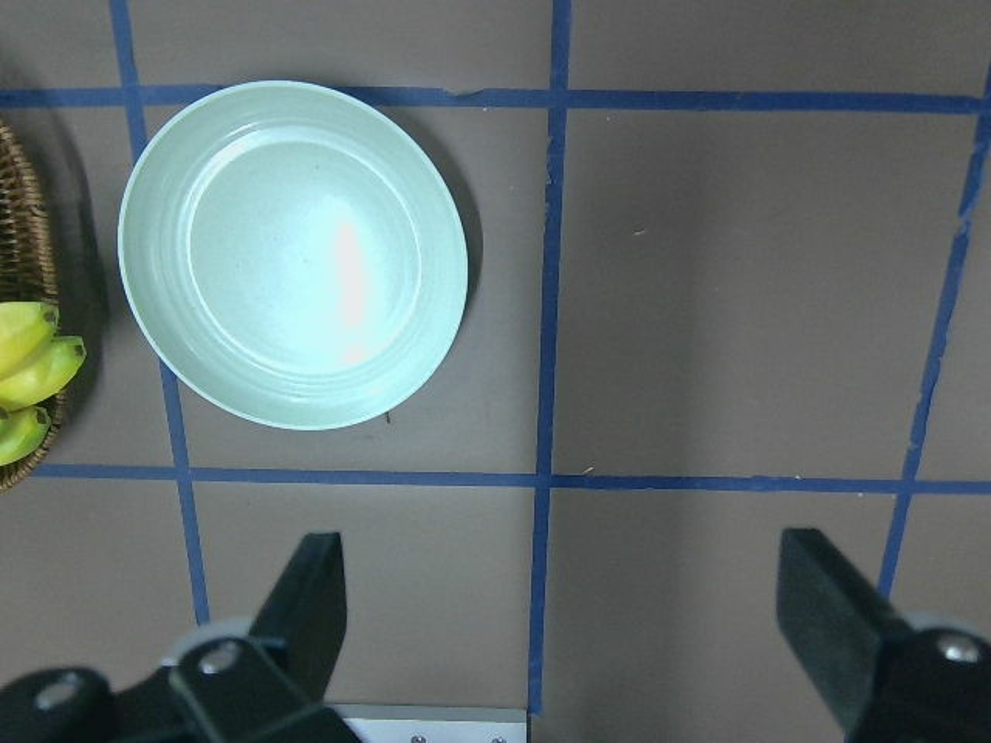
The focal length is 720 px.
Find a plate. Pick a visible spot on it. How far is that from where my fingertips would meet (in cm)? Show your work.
Where the fingertips would meet: pixel (560, 545), depth ≈ 15.9 cm
Plate: pixel (294, 259), depth ≈ 42.4 cm
Forward = object depth − fingertip depth = 42.4 − 15.9 = 26.5 cm
Right of the fingertips ≈ -13.6 cm
Down from the fingertips ≈ -10.3 cm
Total distance = √(forward² + right² + down²) = √(26.5² + (-13.6)² + (-10.3)²) = 31.5 cm
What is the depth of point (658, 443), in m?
0.47
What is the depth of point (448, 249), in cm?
41.1
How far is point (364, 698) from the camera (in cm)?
53.6
